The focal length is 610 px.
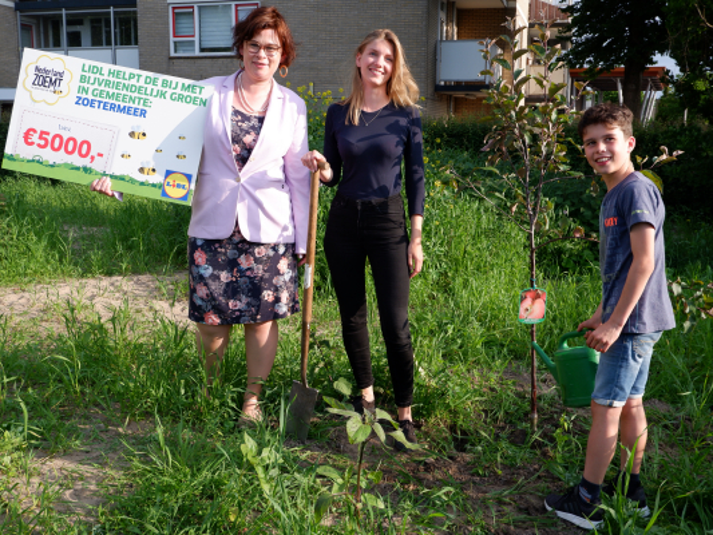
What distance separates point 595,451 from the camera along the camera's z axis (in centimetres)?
224

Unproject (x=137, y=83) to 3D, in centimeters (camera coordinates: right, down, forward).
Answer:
(-105, -88, 295)

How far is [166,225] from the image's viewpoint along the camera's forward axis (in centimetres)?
595

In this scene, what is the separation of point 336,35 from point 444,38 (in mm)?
3109

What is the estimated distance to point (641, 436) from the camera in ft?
7.49

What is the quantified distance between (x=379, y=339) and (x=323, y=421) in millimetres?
863

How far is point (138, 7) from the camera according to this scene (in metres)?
18.4

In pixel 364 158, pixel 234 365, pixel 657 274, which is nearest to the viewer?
pixel 657 274

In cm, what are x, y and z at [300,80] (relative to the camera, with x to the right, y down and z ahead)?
(-158, -526, 1735)

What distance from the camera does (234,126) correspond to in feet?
9.03

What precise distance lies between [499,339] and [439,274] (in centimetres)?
114

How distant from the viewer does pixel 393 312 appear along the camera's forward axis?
2769 mm

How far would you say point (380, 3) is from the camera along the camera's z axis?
1632 centimetres

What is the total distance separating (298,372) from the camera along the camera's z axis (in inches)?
128

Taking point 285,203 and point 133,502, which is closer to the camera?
point 133,502

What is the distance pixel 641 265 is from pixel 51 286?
4467 mm

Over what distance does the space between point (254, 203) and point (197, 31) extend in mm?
17029

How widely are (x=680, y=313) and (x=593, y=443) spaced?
0.86 m

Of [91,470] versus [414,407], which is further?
[414,407]

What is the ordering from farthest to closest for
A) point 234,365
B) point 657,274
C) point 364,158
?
point 234,365 → point 364,158 → point 657,274

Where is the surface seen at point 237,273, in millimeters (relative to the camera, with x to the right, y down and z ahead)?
(-535, 27, 2773)

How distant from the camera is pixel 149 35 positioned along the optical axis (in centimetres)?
1843
